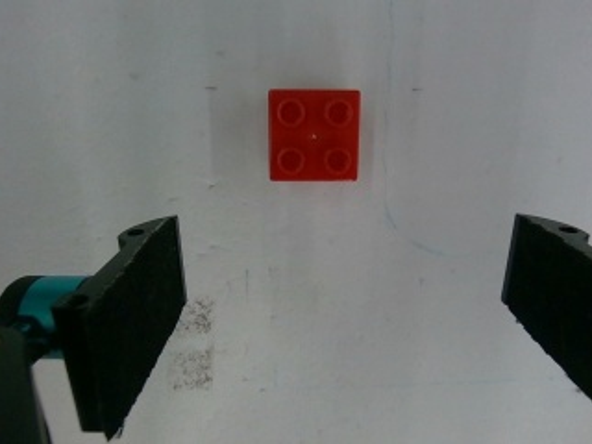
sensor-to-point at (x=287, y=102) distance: 132 mm
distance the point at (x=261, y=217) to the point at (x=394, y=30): 98 mm
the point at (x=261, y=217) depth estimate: 186 mm
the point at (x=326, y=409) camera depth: 213 mm
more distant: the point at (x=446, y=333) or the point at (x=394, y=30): the point at (x=446, y=333)
